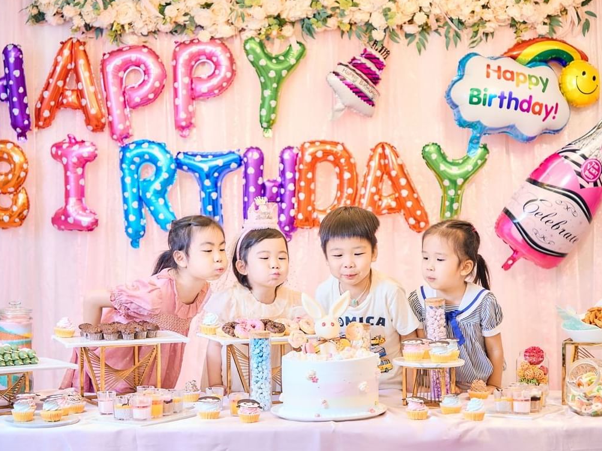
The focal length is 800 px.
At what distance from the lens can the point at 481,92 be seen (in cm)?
430

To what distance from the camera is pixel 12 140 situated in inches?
183

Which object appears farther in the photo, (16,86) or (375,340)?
(16,86)

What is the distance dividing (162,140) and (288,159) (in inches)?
30.0

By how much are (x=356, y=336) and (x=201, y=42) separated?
2.47 meters

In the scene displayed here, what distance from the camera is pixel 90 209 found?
464 cm

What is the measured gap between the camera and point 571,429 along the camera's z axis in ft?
8.09

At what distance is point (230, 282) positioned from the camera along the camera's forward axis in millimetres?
3438

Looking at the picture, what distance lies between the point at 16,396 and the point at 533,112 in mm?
3026

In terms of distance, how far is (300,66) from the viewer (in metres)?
4.66

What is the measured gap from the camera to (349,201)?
178 inches

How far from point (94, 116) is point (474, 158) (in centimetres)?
217

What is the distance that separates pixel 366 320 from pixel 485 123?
1.74m

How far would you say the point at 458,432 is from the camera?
245 centimetres

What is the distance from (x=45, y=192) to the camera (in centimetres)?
468

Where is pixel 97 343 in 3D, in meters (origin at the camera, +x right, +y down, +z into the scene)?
(-0.69, 0.40, 2.71)

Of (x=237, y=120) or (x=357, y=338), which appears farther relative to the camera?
(x=237, y=120)

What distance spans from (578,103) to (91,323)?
2936 mm

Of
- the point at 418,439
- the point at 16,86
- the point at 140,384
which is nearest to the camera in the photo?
the point at 418,439

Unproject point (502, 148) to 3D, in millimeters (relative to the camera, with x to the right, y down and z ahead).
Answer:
(1173, -449, 4637)

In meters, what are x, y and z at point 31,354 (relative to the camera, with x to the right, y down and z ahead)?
(-0.92, 0.44, 2.73)

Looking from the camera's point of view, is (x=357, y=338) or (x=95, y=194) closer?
(x=357, y=338)

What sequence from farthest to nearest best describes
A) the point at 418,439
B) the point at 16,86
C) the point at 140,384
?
the point at 16,86 → the point at 140,384 → the point at 418,439
